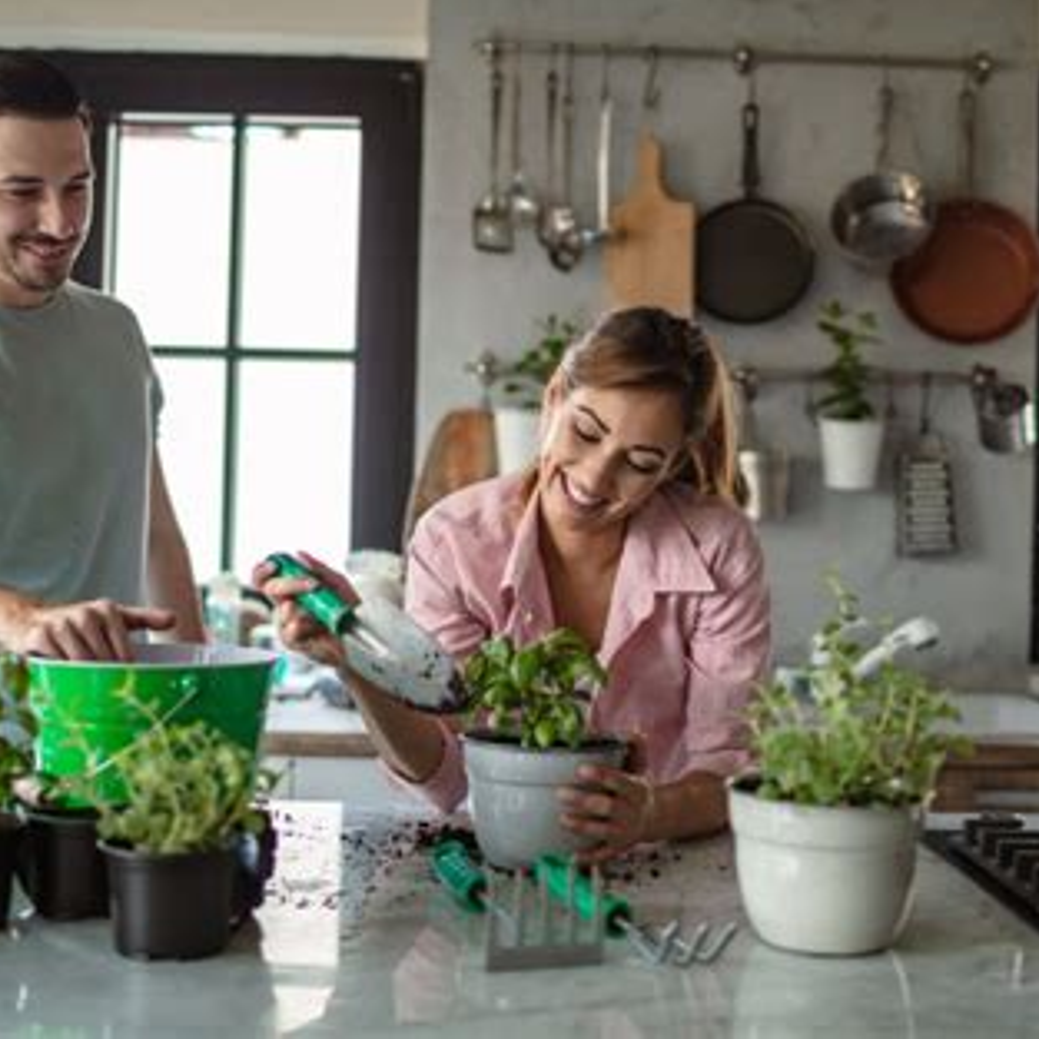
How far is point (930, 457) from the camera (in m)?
3.371
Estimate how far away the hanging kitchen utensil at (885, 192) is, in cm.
330.5
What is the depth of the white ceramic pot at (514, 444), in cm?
327.5
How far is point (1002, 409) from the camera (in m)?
3.363
